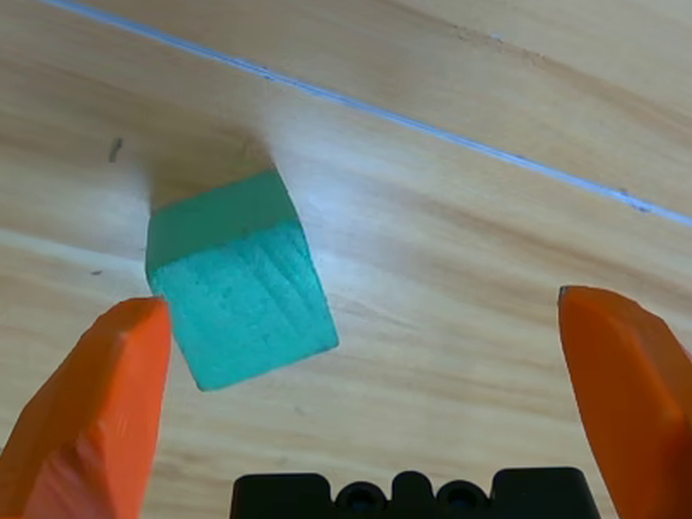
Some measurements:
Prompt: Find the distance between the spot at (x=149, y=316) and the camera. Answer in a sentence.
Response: I'd estimate 12.3 cm.

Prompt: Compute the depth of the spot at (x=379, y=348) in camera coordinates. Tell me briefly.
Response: Roughly 23.7 cm from the viewpoint.

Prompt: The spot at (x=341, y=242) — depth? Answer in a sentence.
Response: The camera is 21.6 cm from the spot at (x=341, y=242).

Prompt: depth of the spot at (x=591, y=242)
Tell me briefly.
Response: Around 23.8 cm.

